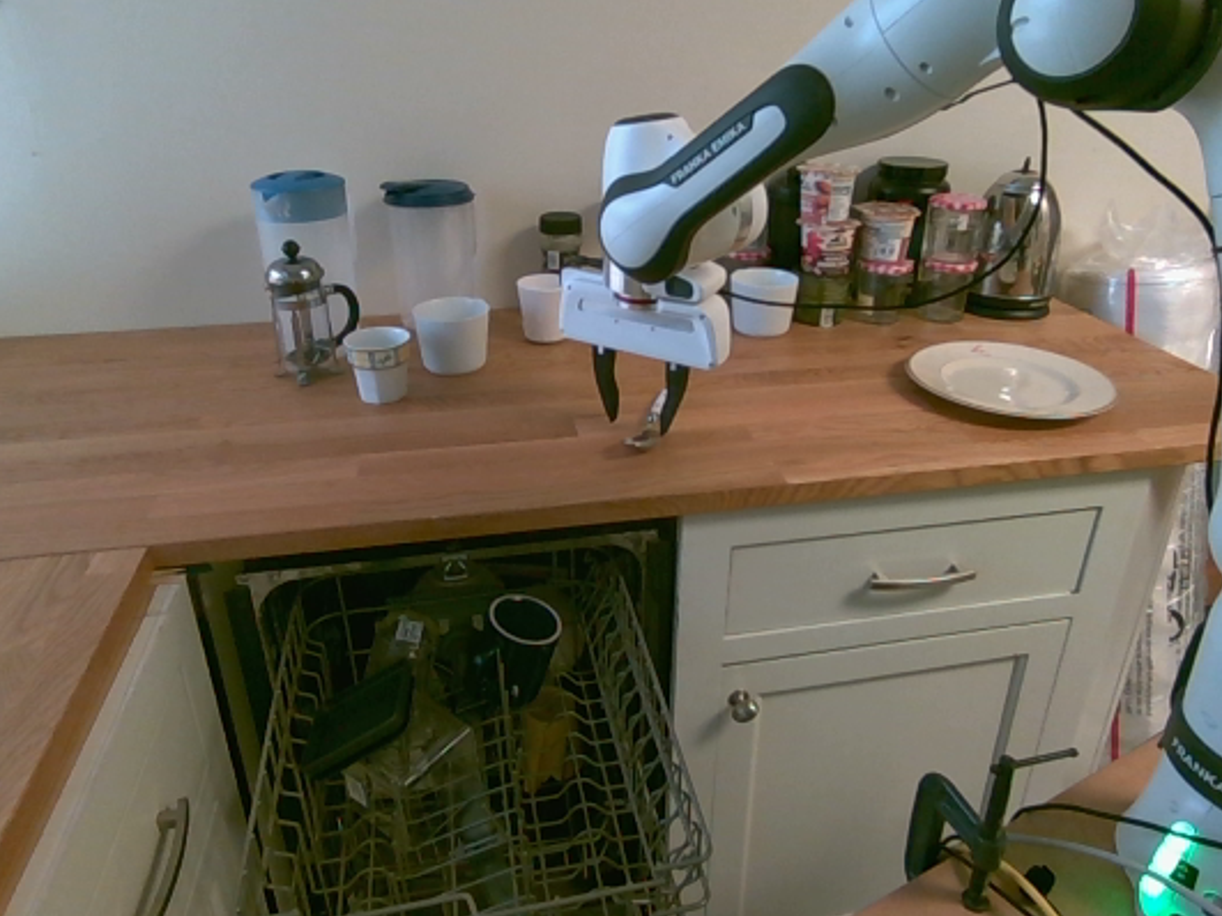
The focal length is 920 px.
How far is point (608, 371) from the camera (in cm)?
106.6
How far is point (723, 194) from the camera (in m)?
0.756
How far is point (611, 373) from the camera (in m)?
1.072
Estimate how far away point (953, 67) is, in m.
0.658
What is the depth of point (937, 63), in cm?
65.6
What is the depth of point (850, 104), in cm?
69.4
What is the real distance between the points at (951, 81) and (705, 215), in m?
0.210
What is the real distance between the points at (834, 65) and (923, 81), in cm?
6.6
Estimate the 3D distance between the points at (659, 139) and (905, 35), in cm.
28.5
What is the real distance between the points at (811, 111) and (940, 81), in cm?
9.2
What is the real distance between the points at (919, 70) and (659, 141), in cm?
28.6
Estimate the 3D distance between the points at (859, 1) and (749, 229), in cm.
23.5
